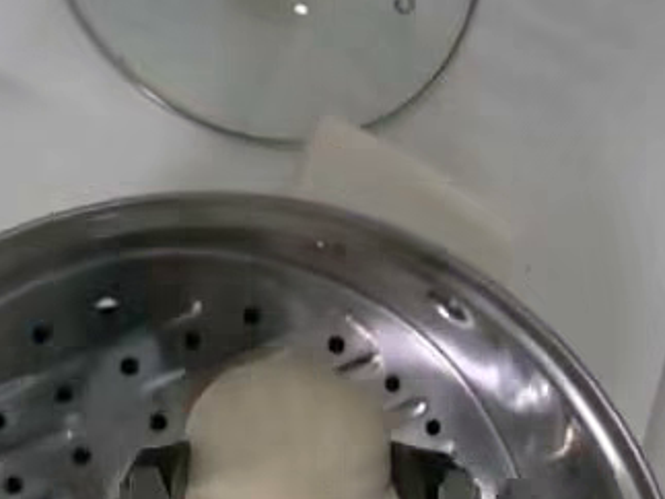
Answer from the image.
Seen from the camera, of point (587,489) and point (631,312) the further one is point (631,312).
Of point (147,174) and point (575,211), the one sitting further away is point (575,211).
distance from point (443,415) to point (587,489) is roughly 6 centimetres
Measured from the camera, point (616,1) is 51 centimetres away.
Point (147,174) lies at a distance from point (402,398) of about 21 centimetres.
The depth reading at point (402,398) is 27 centimetres.
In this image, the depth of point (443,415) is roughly 27 centimetres.
